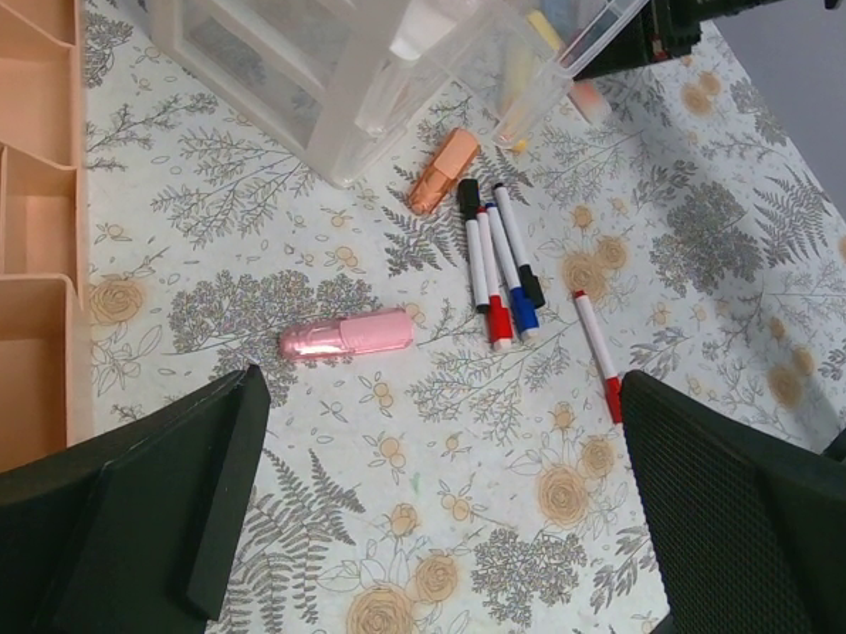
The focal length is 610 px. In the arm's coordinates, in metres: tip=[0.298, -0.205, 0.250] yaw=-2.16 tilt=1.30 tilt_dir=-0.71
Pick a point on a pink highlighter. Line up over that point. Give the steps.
Pink highlighter: pixel (372, 332)
Where the gripper would land: (281, 481)
Gap right in the picture ~ 0.045 m
Gap up in the picture ~ 0.093 m
Picture right, in the arm's axes = (cos(yaw), sin(yaw)) = (cos(-2.16), sin(-2.16)) = (-0.556, -0.831)
Picture up, in the arm's axes = (-sin(yaw), cos(yaw)) = (0.831, -0.556)
Move = gap right * picture right + gap up * picture up = 0.045 * (-0.556, -0.831) + 0.093 * (0.831, -0.556) = (0.052, -0.089) m
New position = tip + move = (0.298, -0.205) + (0.052, -0.089) = (0.350, -0.294) m
Length of the move = sqrt(0.052**2 + (-0.089)**2) = 0.103 m
Lined up to begin with (within 0.02 m)? 0.103 >= 0.02, so no
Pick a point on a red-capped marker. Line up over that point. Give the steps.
Red-capped marker: pixel (581, 297)
Where the gripper would land: (281, 481)
Gap right in the picture ~ 0.212 m
Gap up in the picture ~ 0.147 m
Picture right, in the arm's axes = (cos(yaw), sin(yaw)) = (cos(-2.16), sin(-2.16)) = (-0.556, -0.831)
Picture up, in the arm's axes = (-sin(yaw), cos(yaw)) = (0.831, -0.556)
Move = gap right * picture right + gap up * picture up = 0.212 * (-0.556, -0.831) + 0.147 * (0.831, -0.556) = (0.004, -0.258) m
New position = tip + move = (0.298, -0.205) + (0.004, -0.258) = (0.302, -0.463) m
Length of the move = sqrt(0.004**2 + (-0.258)**2) = 0.258 m
Lined up to begin with (within 0.02 m)? 0.258 >= 0.02, so no
